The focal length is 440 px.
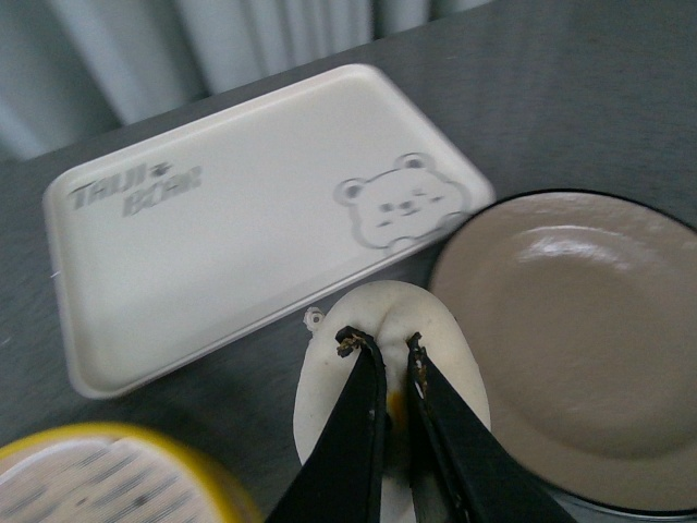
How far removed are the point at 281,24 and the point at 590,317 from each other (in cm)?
42.7

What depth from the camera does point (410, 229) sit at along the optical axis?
1.227 feet

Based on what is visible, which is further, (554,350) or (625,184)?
(625,184)

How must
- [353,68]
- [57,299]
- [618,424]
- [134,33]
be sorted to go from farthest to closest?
[353,68] → [134,33] → [57,299] → [618,424]

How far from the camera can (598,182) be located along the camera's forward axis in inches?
15.32

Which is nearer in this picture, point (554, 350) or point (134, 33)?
point (554, 350)

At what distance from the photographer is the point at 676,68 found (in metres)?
0.477

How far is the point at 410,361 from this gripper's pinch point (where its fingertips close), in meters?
0.012

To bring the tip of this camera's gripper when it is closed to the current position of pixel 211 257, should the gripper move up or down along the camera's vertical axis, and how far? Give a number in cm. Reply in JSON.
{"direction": "up", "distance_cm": 3.0}

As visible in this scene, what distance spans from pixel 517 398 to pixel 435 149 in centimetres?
24.9

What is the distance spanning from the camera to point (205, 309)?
0.340 m

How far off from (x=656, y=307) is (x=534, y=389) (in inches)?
4.23

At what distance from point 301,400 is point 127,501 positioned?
0.701 ft

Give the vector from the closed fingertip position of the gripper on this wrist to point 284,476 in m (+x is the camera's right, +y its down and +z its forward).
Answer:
(-0.048, 0.109, 0.169)

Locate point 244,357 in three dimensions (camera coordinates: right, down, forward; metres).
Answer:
(-0.076, 0.066, 0.317)

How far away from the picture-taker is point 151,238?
1.274ft

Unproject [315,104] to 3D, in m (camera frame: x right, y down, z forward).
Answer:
(-0.037, -0.186, 0.492)

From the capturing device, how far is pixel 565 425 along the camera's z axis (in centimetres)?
26.7

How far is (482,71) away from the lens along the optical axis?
1.634 ft

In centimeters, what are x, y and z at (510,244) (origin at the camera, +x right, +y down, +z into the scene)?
(12.0, -1.7, 32.0)

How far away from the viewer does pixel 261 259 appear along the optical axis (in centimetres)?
36.7

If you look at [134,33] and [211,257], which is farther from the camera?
[134,33]

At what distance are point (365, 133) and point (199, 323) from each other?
26.0 cm

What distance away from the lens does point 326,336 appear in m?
0.107

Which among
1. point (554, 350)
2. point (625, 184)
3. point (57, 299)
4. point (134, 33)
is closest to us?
point (554, 350)

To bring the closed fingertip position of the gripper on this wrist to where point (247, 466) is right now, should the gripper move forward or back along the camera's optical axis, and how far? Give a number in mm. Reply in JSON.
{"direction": "forward", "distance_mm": 173}

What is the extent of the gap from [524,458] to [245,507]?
15.8cm
